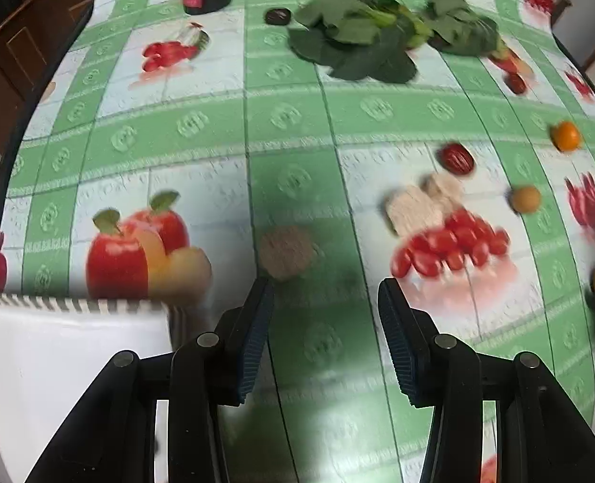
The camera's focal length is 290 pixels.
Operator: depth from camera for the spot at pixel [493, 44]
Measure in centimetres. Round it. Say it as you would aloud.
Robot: twenty-one centimetres
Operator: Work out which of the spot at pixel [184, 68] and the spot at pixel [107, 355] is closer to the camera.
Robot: the spot at pixel [107, 355]
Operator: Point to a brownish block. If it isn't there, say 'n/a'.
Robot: [288, 251]
